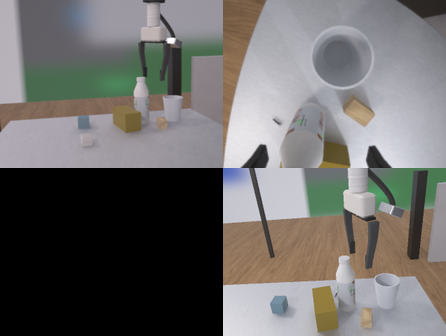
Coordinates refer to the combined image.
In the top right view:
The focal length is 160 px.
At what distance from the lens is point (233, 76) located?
1.024m

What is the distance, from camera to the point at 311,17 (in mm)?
247

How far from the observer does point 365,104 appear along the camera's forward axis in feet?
0.925

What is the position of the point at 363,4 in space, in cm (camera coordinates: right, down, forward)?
(4.8, -12.9, 24.5)

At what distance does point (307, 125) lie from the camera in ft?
0.642

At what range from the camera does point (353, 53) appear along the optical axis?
0.249 meters

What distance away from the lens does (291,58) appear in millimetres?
260

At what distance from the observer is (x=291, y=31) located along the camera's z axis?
25.0cm

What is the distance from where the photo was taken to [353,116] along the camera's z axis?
0.842 ft
